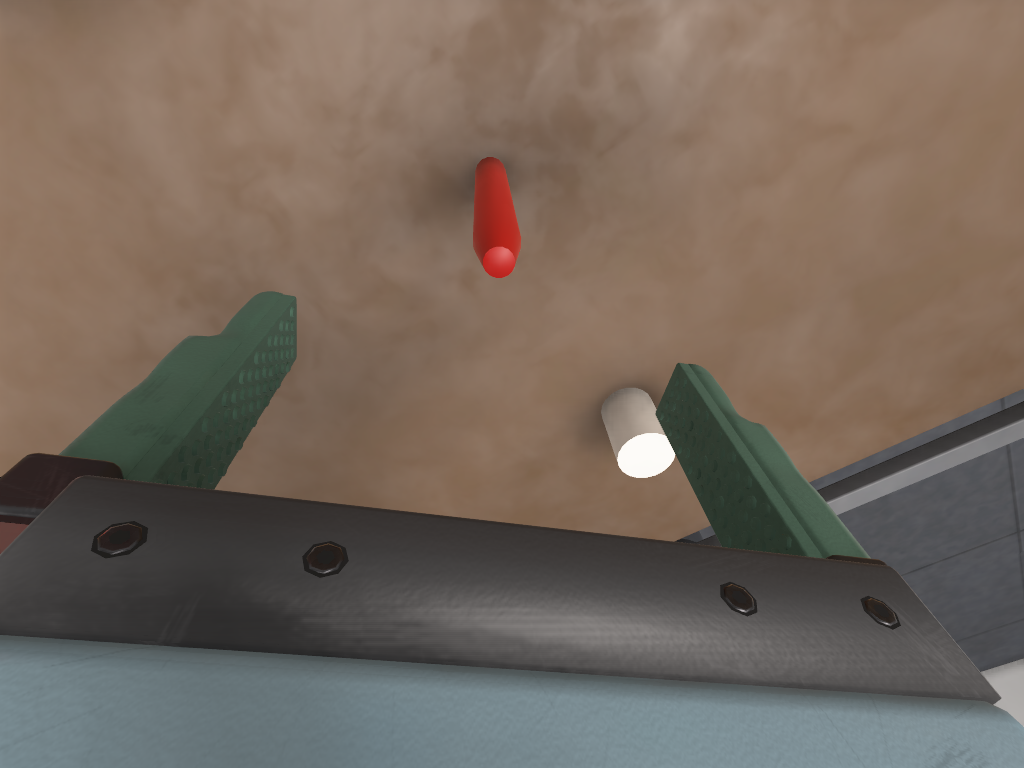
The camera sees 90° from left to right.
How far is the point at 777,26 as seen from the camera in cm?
24.1

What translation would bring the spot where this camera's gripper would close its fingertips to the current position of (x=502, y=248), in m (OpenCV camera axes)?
(0.003, -0.032, -0.004)

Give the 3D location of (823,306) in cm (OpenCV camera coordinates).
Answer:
(19.6, -4.9, 32.2)

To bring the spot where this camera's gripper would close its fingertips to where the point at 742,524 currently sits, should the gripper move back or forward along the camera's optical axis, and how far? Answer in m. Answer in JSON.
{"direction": "back", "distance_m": 0.039}

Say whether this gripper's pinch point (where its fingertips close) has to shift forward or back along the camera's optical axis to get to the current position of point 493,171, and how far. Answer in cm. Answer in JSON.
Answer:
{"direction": "forward", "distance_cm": 7.8}

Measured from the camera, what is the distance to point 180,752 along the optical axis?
0.039 metres

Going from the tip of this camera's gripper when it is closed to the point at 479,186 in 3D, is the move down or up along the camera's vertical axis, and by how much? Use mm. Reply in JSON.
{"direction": "up", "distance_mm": 76}

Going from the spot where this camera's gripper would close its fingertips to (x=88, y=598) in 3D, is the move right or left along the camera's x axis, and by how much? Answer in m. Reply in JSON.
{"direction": "left", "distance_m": 0.033}

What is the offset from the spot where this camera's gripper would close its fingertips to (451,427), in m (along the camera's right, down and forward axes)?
(-0.036, 0.038, 0.204)

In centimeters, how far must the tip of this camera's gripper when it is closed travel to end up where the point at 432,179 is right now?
15.8

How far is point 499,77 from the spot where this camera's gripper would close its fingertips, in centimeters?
16.9

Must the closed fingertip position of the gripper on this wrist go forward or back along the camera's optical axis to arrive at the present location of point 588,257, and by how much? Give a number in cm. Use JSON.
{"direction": "forward", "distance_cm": 14.4}

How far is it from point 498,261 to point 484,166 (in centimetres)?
11.8

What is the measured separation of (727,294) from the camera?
1.029 feet

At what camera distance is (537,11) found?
0.233m

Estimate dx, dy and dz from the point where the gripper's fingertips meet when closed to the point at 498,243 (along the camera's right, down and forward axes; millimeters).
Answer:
(2, -34, -2)

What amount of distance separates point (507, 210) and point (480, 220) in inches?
0.51

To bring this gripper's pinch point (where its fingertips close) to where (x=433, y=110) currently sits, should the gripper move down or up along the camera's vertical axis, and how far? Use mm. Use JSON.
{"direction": "up", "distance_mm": 128}

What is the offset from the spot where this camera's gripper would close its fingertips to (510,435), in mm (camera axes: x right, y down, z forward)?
(5, 44, 211)
